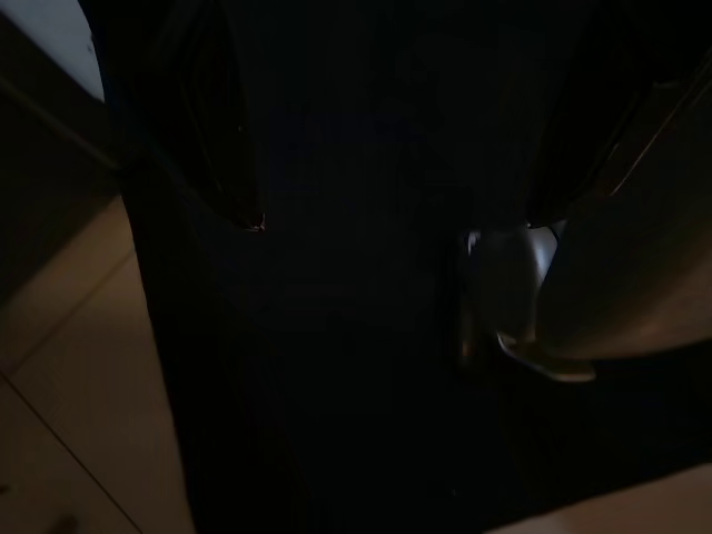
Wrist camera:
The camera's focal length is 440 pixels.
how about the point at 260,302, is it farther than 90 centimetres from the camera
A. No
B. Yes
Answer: A. No
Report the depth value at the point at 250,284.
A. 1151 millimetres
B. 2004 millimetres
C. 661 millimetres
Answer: C. 661 millimetres
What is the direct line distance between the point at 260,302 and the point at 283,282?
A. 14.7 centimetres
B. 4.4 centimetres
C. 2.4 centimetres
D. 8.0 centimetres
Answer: B. 4.4 centimetres
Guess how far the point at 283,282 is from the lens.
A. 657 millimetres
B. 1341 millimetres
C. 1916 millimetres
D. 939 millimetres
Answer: A. 657 millimetres
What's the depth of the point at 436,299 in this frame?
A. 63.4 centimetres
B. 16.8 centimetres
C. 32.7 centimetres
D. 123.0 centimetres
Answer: A. 63.4 centimetres
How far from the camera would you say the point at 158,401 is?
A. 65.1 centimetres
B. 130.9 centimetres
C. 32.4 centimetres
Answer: A. 65.1 centimetres
